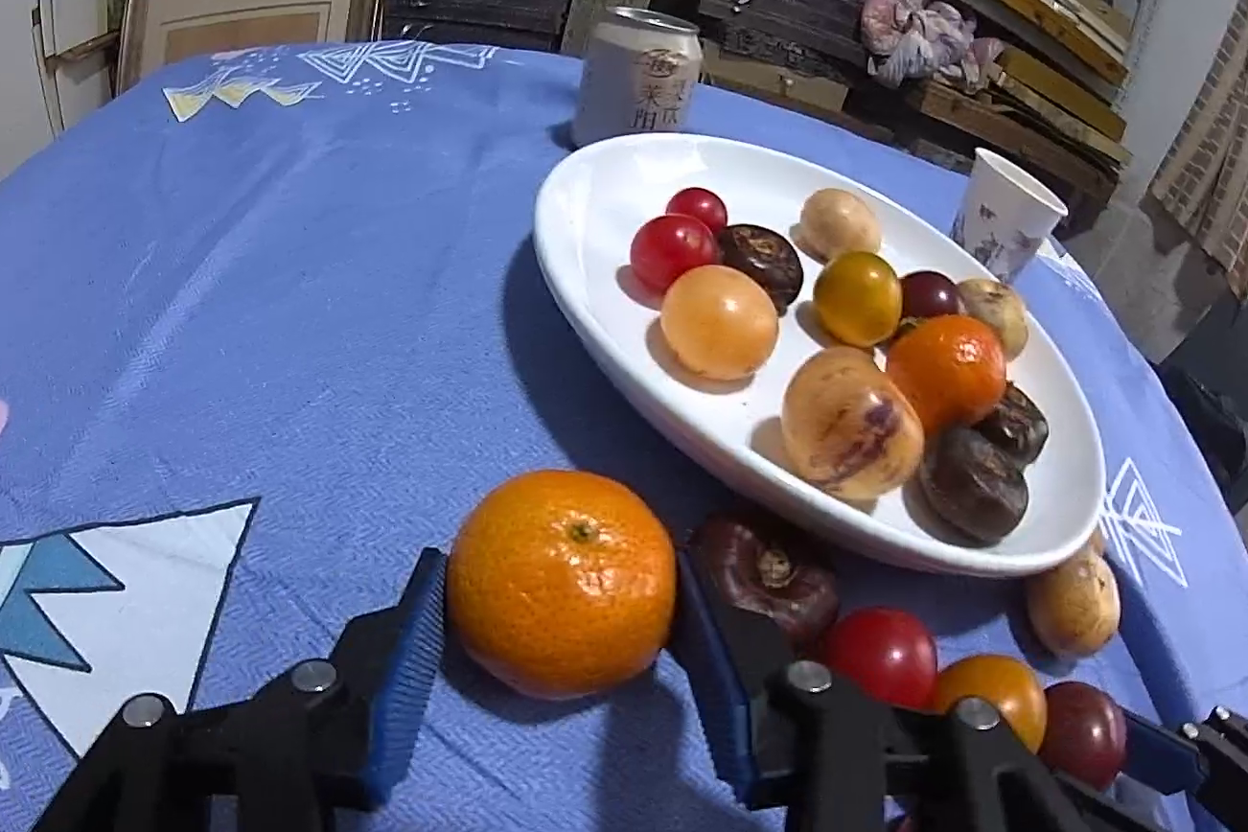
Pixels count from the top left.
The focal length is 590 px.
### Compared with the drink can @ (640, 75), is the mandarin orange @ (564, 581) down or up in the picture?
Down

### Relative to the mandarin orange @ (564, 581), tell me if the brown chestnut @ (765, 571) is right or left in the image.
Right

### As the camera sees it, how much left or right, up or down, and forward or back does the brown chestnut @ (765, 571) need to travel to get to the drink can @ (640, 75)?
0.5 cm left, 21.6 cm up and 14.1 cm forward

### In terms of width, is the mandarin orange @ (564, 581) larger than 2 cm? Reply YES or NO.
YES

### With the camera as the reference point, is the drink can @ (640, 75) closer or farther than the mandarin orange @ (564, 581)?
Farther

